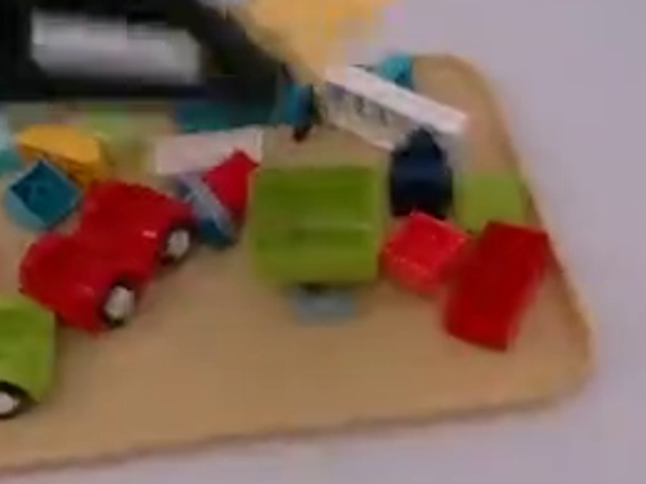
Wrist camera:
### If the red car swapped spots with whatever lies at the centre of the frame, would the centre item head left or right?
Left

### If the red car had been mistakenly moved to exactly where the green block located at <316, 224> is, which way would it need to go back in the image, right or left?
Left

